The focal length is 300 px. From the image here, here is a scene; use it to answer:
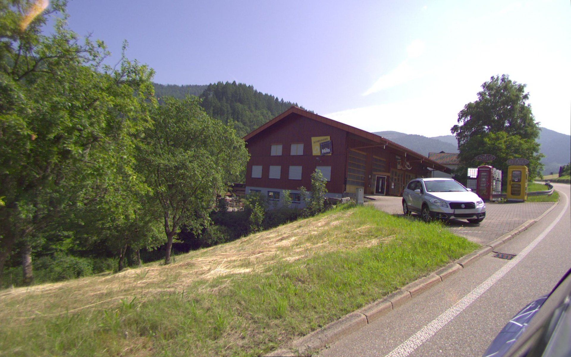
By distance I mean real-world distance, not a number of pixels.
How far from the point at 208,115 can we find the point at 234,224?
18165mm

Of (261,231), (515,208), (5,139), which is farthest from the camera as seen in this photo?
(261,231)

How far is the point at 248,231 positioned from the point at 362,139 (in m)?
13.6

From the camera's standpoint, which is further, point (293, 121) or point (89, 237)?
point (293, 121)

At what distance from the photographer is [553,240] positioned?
23.9 ft

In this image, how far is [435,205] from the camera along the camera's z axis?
987 cm

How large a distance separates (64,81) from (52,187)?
8.75ft

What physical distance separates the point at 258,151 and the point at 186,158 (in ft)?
89.9

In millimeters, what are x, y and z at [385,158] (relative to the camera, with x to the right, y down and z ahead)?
(13378, -2055, 38170)

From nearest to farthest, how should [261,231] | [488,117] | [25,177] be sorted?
[25,177]
[261,231]
[488,117]

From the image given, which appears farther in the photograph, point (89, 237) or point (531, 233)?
point (89, 237)

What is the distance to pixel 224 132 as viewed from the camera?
13481 mm

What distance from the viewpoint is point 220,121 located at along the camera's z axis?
13.3m

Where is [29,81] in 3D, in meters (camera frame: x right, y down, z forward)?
(-5.35, -1.92, 6.26)

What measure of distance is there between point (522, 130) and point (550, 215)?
47118mm

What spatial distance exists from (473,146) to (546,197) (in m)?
30.2

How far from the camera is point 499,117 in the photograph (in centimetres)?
5555

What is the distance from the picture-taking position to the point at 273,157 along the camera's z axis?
35.8m

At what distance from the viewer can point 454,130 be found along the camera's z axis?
57.2m

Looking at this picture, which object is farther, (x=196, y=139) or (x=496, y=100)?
(x=496, y=100)

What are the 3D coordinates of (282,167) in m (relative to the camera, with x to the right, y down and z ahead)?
(0.09, -0.91, 34.77)

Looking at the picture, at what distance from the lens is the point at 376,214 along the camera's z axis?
11.7 metres

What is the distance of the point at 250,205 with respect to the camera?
26949 mm
